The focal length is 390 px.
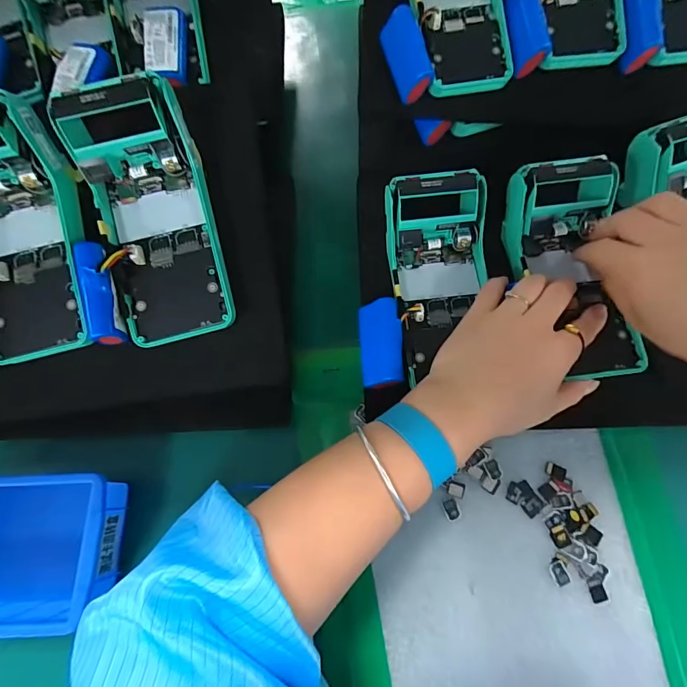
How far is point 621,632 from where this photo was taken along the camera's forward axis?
0.271 meters

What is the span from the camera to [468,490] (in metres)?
0.306

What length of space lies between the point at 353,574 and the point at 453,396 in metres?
0.120

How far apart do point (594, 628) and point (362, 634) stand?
0.530ft

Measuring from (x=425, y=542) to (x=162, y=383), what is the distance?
259 millimetres

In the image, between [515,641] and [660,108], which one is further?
[660,108]

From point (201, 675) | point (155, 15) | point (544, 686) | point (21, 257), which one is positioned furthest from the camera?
point (155, 15)

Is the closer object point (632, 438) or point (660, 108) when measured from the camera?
point (632, 438)

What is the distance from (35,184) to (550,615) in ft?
1.567

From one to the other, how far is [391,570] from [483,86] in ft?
1.344

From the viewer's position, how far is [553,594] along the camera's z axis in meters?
0.279

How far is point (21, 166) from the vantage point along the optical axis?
27.2 centimetres

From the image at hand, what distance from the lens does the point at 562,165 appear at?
11.72 inches

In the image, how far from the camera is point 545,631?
27.2 centimetres

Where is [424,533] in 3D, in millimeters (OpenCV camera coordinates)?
(61, 144, 297)

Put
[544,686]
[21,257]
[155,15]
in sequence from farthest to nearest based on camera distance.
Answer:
[155,15] > [21,257] > [544,686]

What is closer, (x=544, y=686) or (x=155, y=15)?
(x=544, y=686)

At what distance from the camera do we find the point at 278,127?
0.424 metres

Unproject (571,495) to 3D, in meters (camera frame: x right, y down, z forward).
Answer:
(0.176, 0.117, 0.301)

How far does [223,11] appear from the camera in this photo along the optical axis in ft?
1.238

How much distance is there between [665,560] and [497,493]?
12.8 cm

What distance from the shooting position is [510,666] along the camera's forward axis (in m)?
0.267

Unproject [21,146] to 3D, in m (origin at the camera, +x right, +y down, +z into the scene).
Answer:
(-0.214, -0.131, 0.260)
